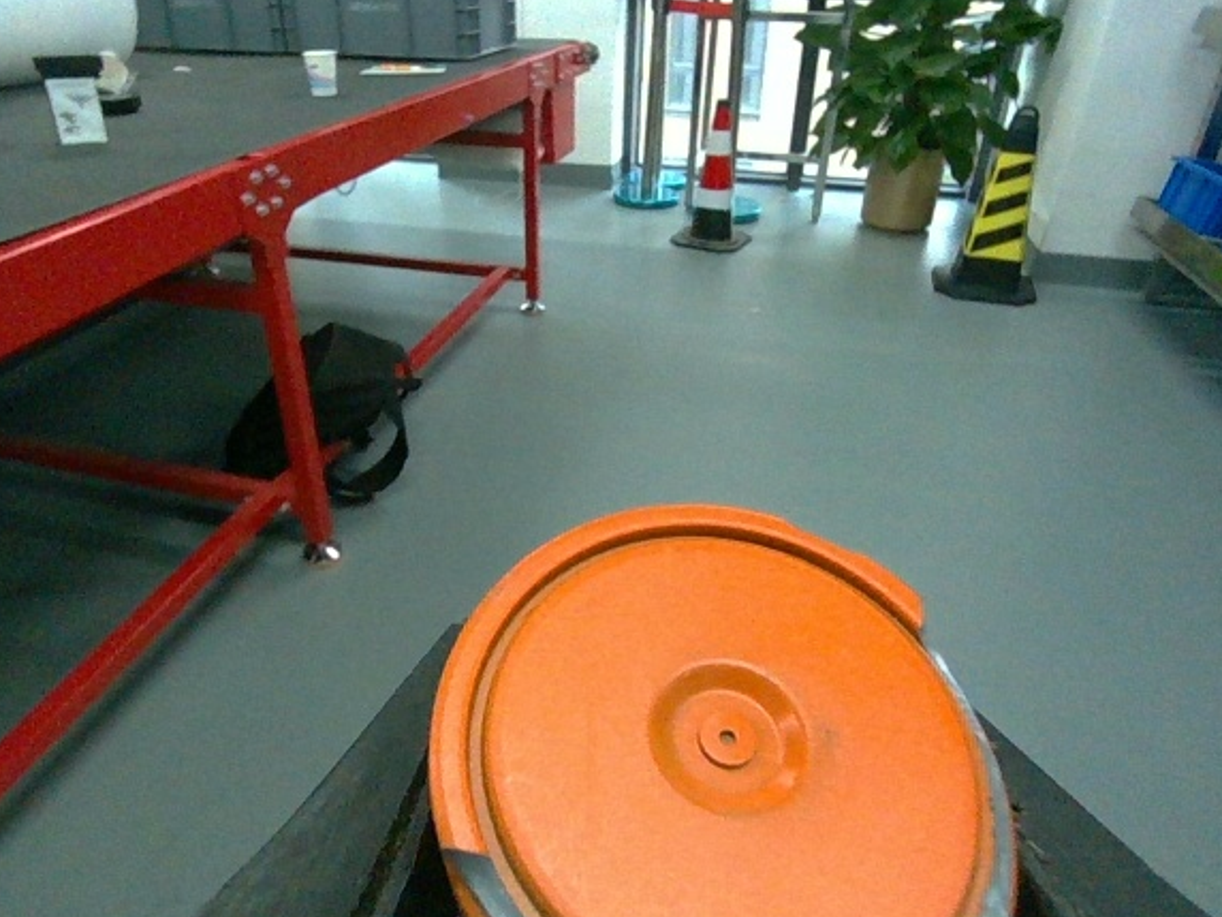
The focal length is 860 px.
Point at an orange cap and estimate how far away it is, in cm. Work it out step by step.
Pixel: (706, 738)
Edges: (434, 723), (970, 723)
Apparent size = 970 - 434 = 536 px
Real size ≈ 4.0 cm
Depth = focal length × real size / apparent size = 860 × 4.0 / 536 = 6.4 cm
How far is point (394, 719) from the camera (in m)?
0.064
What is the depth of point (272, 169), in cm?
138.3
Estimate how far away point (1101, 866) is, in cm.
6.3
